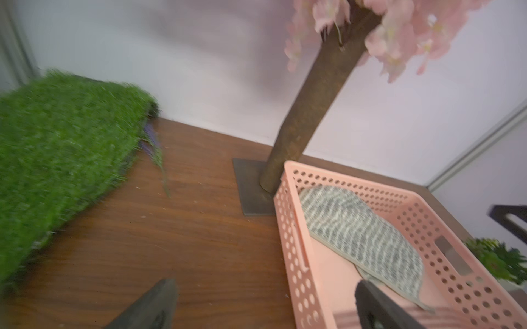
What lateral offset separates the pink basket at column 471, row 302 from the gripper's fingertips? right by 0.357m
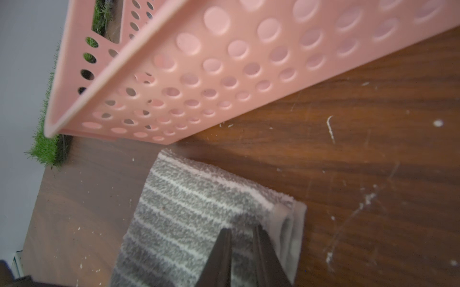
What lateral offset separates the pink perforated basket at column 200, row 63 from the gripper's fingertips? left by 0.017m
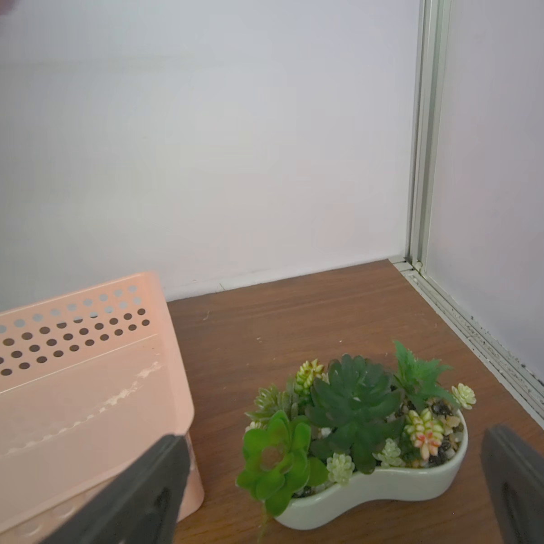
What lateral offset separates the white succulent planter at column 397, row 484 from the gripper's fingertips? right by 0.051m
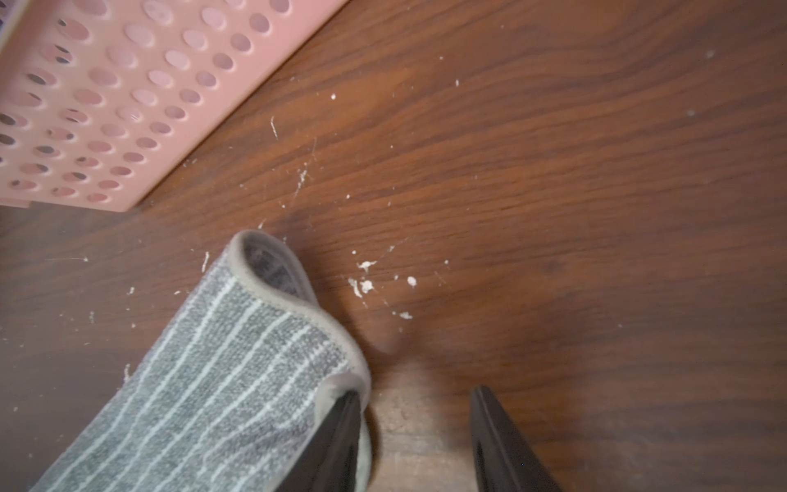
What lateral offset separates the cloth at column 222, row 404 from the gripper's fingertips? left by 0.095m
